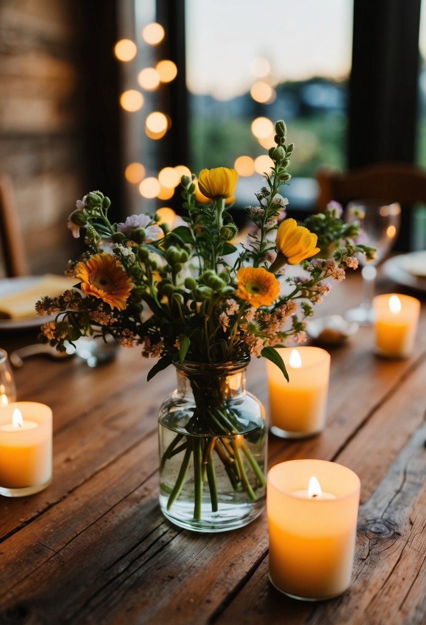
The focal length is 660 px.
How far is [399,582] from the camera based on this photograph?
2.23ft

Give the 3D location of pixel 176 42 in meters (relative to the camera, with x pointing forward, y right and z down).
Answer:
(3.02, -0.17, -1.23)

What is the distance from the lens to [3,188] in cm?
180

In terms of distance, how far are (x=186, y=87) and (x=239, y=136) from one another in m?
0.34

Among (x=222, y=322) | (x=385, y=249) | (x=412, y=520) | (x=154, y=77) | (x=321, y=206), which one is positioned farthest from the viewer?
(x=154, y=77)

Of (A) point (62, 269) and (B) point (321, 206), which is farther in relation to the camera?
(A) point (62, 269)

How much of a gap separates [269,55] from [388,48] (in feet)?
1.79

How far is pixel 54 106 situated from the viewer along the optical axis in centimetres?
278

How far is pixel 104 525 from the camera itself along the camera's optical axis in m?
0.78

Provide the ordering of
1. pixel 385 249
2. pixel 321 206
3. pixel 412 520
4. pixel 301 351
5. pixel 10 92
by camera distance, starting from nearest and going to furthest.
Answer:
1. pixel 412 520
2. pixel 301 351
3. pixel 385 249
4. pixel 321 206
5. pixel 10 92

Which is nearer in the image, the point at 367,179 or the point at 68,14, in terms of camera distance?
the point at 367,179

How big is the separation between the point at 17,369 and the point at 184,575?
0.64m

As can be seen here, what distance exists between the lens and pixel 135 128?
9.96 ft

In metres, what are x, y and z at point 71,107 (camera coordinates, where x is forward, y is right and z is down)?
(2.89, -0.62, -0.89)

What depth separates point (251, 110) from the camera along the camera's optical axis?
9.83 ft

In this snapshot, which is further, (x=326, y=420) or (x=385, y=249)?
(x=385, y=249)

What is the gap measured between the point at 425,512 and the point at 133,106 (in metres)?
2.54

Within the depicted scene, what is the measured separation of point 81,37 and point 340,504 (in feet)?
9.01

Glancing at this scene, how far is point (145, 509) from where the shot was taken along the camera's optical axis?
814 millimetres

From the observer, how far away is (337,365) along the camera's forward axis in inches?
49.7

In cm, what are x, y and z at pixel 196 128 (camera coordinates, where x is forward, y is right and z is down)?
(316, -8, -88)

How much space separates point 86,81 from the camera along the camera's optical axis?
2.96m

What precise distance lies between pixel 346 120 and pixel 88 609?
8.11 feet
